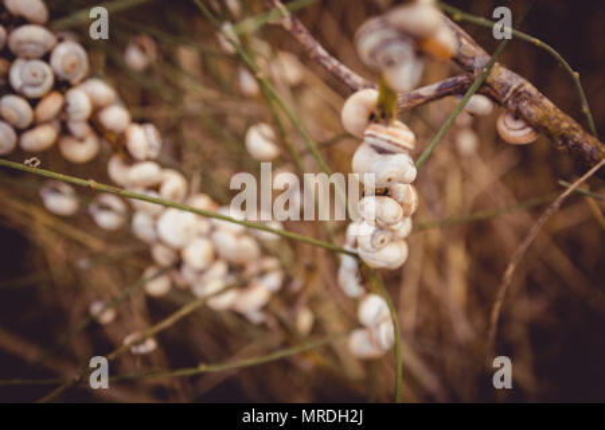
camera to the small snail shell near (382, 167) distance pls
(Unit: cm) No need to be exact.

Around 11cm

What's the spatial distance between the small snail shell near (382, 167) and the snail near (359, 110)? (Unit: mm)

Around 15mm

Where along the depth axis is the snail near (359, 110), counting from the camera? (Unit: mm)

Around 113mm

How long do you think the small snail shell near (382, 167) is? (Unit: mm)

Around 15mm

